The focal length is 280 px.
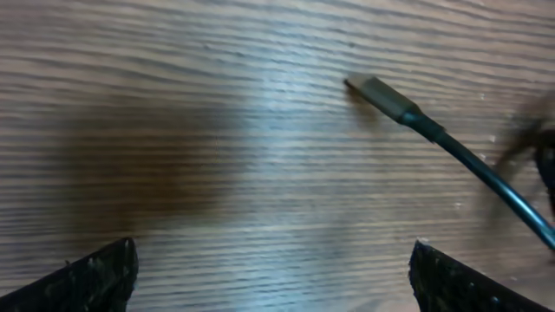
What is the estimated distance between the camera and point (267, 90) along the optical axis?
11.8cm

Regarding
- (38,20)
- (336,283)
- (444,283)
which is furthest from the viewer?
(336,283)

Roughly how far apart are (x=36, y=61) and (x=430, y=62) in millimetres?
162

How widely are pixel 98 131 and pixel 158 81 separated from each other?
0.097 feet

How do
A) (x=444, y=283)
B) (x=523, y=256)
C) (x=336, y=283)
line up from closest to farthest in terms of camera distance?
(x=444, y=283)
(x=336, y=283)
(x=523, y=256)

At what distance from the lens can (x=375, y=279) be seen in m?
0.138

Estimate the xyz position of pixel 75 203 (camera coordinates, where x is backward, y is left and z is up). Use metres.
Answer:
(-0.108, 0.078, -0.018)

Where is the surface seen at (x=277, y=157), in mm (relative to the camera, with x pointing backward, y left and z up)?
(-122, 1, 0)

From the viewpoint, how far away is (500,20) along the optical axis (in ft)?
0.448

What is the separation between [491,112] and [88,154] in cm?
18.5

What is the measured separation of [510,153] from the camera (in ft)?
0.480

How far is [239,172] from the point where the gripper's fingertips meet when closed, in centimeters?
3.9

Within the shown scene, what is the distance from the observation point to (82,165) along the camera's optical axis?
0.350 ft

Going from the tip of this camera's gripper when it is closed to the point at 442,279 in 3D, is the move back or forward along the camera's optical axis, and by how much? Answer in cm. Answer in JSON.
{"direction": "back", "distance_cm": 1.8}

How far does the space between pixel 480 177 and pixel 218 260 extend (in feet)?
0.352

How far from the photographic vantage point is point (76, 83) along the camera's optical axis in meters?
0.104

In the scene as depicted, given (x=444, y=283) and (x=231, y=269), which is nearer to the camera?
(x=444, y=283)

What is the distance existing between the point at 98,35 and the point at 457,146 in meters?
0.139

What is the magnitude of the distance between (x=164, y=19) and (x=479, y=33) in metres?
0.144

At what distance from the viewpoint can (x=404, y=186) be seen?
5.33 inches

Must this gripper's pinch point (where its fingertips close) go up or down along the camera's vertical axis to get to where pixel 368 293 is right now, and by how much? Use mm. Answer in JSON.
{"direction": "down", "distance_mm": 34}

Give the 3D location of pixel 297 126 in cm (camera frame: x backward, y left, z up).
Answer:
(-12.2, -0.8, 1.3)

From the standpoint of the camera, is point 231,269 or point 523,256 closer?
point 231,269

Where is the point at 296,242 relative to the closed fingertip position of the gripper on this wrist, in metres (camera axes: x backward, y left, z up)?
(-0.032, -0.009, -0.005)

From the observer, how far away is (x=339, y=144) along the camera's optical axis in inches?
4.99

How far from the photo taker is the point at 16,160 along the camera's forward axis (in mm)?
103

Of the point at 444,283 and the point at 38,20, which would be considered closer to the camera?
the point at 444,283
